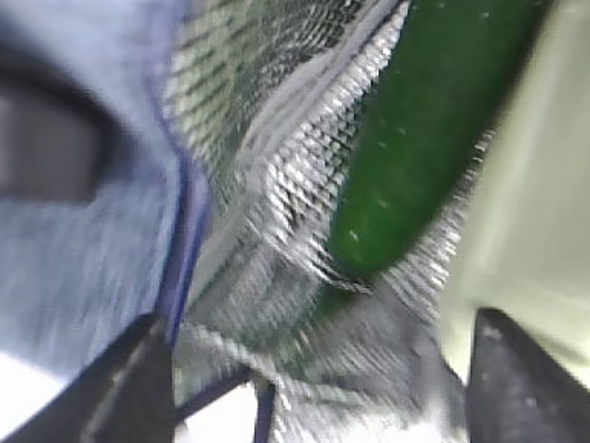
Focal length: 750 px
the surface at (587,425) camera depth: 8.4 centimeters
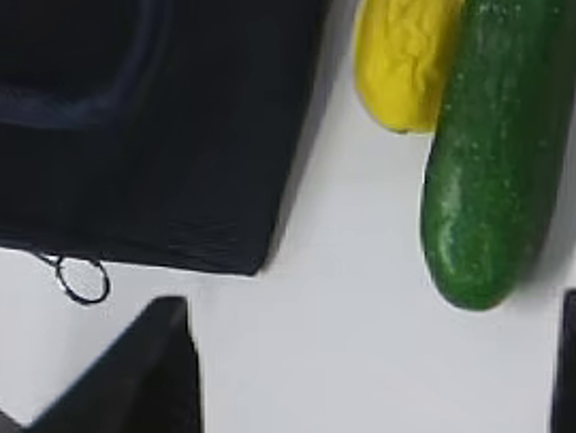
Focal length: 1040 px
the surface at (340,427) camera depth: 45.1 centimeters
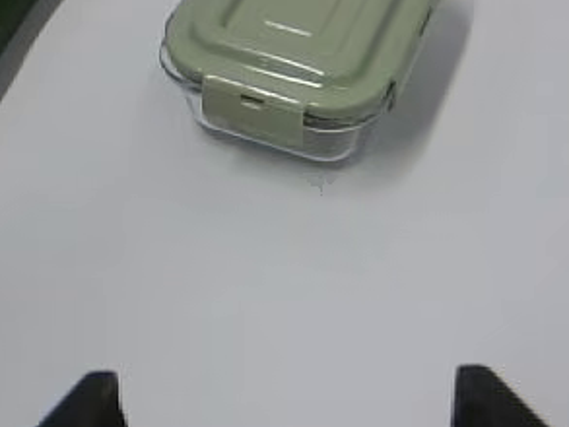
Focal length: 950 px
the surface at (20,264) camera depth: 40.1 centimeters
